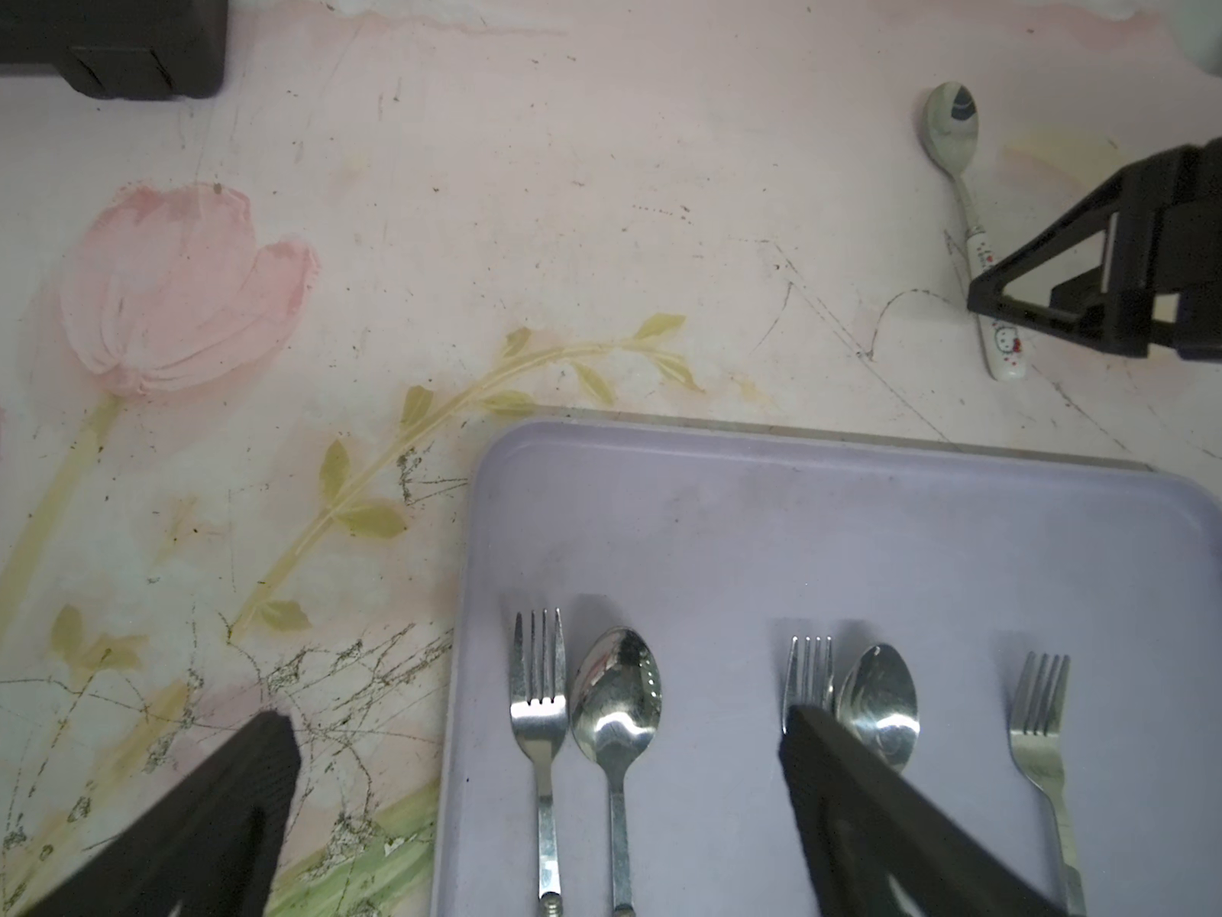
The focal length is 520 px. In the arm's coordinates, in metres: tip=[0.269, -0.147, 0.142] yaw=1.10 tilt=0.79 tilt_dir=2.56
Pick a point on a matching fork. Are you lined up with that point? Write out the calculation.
Matching fork: at (535, 663)
Going straight down, the gripper lands at: (509, 679)
Gap right in the image ~ 0.011 m
Gap up in the image ~ 0.005 m
Image right, in the arm's axes = (cos(yaw), sin(yaw)) = (cos(1.10), sin(1.10)) = (0.454, 0.891)
Image up, in the arm's axes = (-sin(yaw), cos(yaw)) = (-0.891, 0.454)
Move = gap right * image right + gap up * image up = 0.011 * (0.454, 0.891) + 0.005 * (-0.891, 0.454) = (0.001, 0.012) m
Target = tip + move = (0.269, -0.147) + (0.001, 0.012) = (0.270, -0.135) m
Distance to move = sqrt(0.001**2 + 0.012**2) = 0.012 m
Lined up (within 0.02 m)? 0.012 < 0.02, so yes
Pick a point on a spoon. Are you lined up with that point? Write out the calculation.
Spoon: at (617, 682)
Going straight down, the gripper lands at: (509, 679)
Gap right in the image ~ 0.041 m
Gap up in the image ~ -0.001 m
Image right, in the arm's axes = (cos(yaw), sin(yaw)) = (cos(1.10), sin(1.10)) = (0.454, 0.891)
Image up, in the arm's axes = (-sin(yaw), cos(yaw)) = (-0.891, 0.454)
Move = gap right * image right + gap up * image up = 0.041 * (0.454, 0.891) + (-0.001) * (-0.891, 0.454) = (0.020, 0.036) m
Target = tip + move = (0.269, -0.147) + (0.020, 0.036) = (0.289, -0.111) m
Distance to move = sqrt(0.020**2 + 0.036**2) = 0.041 m
Lined up (within 0.02 m)? 0.041 >= 0.02, so no
